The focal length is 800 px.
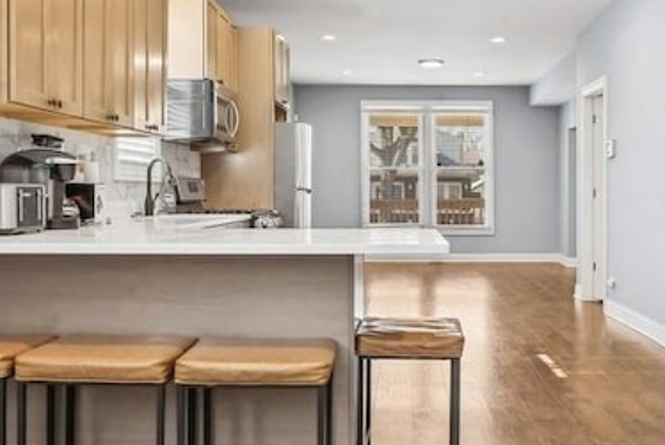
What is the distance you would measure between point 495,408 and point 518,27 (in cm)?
471

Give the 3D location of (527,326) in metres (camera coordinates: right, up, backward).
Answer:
(1.55, -0.83, -6.27)

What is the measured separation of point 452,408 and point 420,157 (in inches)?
363

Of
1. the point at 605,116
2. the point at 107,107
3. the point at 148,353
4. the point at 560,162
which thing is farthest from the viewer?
the point at 560,162

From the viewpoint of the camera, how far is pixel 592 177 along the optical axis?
7.33m

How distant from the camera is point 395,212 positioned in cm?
1182

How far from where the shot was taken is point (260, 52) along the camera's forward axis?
641 cm

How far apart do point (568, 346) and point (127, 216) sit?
9.93 feet

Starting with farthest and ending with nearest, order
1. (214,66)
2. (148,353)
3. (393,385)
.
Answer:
(214,66)
(393,385)
(148,353)

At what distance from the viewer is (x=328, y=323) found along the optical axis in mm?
2735

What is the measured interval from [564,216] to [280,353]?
9.54 m

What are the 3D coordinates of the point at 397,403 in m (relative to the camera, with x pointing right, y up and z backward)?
(0.33, -0.91, -4.04)

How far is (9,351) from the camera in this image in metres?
2.53

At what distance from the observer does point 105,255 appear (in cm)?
279

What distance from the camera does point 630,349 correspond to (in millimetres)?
5242

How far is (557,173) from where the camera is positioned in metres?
11.6

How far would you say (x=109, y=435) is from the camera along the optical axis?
285cm

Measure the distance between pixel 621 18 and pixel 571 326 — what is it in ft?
8.19

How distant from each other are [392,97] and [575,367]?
750cm

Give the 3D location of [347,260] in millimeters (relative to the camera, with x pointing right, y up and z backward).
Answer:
(54, -129, -2723)

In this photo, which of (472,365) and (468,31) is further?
(468,31)

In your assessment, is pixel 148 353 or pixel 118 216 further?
pixel 118 216
